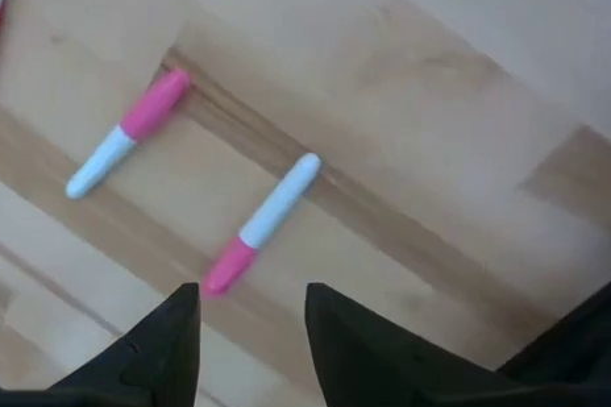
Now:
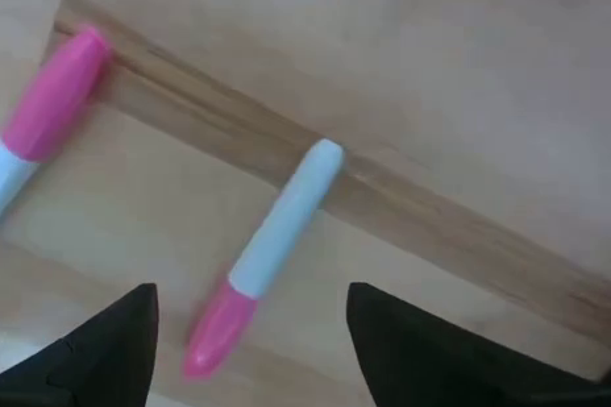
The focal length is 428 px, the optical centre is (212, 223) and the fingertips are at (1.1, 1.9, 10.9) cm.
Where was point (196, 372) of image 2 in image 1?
[210, 293]
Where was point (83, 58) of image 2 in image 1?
[173, 87]
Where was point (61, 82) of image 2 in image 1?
[158, 100]
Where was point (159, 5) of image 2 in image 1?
[222, 61]
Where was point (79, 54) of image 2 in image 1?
[171, 84]
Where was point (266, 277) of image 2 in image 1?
[263, 237]
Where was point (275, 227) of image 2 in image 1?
[272, 207]
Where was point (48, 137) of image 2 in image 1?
[146, 130]
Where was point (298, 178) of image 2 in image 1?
[290, 176]
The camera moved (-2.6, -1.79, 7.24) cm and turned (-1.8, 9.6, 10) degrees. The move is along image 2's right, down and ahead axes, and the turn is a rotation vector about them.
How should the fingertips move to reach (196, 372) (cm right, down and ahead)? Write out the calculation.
In image 1: (210, 293)
Lens distortion: small
Without the rotation = (210, 293) rotated by (1.8, -9.6, -10) degrees = (149, 286)
Shift in y = 286 - 372 = -86 px
Pixels from centre = 286 - 223 = 63 px
Depth = (focal length * move down - pixels from centre * move ahead) / shift = (428 * (-1.79) - 63 * 7.24) / (-86) = (-766.12 - 456.12) / (-86) = -1222.24 / (-86) = 14.2 cm
Right of the camera = (x - centre x) * depth / focal length = (196 - 212) * 14.2 / 428 = -0.5 cm
Down from the camera = (y - centre y) * depth / focal length = (372 - 223) * 14.2 / 428 = 4.9 cm
From the fingertips = (right, down, depth) - fingertips = (-0.5, 4.9, 14.2) - (1.1, 1.9, 10.9) = (-1.6, 3.0, 3.3) cm
Is that point where the fingertips would close? no
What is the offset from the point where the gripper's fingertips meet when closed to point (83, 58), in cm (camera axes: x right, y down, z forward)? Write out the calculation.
In image 1: (173, 87)
Lens distortion: small
Without the rotation = (173, 87) rotated by (1.8, -9.6, -10) degrees = (73, 83)
Shift in y = 83 - 58 = 25 px
Pixels from centre = 83 - 223 = -140 px
Depth = (focal length * move down - pixels from centre * move ahead) / shift = (428 * (-1.79) - (-140) * 7.24) / 25 = (-766.12 - (-1013.6)) / 25 = 247.48 / 25 = 9.9 cm
Right of the camera = (x - centre x) * depth / focal length = (83 - 212) * 9.9 / 428 = -3.0 cm
Down from the camera = (y - centre y) * depth / focal length = (58 - 223) * 9.9 / 428 = -3.8 cm
From the fingertips = (right, down, depth) - fingertips = (-3.0, -3.8, 9.9) - (1.1, 1.9, 10.9) = (-4.1, -5.7, -1.0) cm
Is that point where the fingertips would close? no
